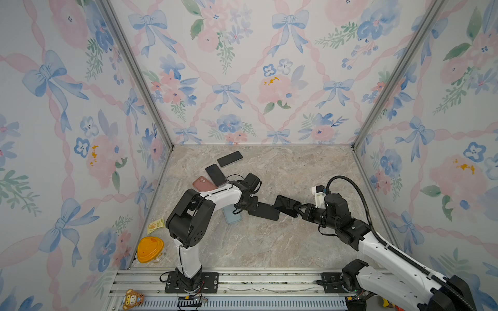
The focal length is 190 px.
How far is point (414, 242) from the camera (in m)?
0.82
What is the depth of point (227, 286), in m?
0.76
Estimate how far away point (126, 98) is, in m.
0.85
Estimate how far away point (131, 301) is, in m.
0.69
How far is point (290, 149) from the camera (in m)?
1.22
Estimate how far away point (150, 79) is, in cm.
93.3
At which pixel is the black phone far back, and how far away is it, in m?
(226, 160), 1.150 m
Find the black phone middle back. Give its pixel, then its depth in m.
(218, 177), 1.086 m
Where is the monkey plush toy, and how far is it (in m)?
(132, 299), 0.693 m
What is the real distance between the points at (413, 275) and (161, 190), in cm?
105.1
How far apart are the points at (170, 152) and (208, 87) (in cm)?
52.1
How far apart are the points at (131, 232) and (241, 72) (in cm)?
89.0
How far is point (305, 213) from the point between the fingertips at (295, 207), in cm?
9.5
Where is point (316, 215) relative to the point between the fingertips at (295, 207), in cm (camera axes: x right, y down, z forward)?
5.1, 0.6, -10.6
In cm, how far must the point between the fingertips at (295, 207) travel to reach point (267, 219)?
17.6
